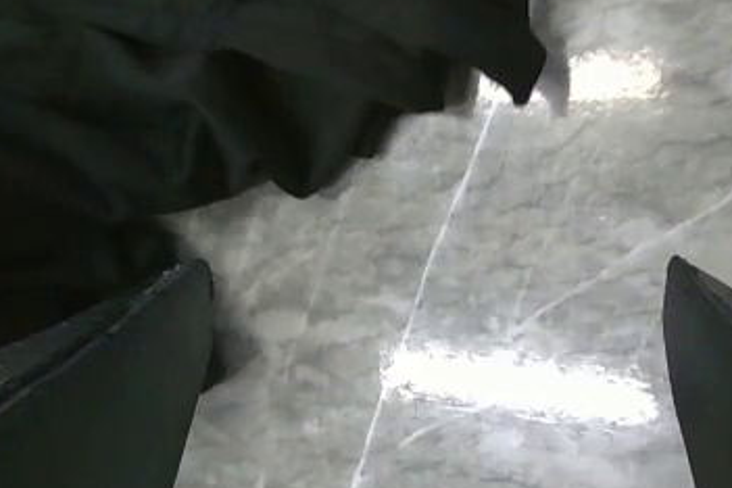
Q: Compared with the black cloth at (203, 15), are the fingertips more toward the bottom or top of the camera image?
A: bottom
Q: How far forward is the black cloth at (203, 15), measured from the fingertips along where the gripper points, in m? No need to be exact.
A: 0.13
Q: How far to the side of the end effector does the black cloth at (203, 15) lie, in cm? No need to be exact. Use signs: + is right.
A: -8
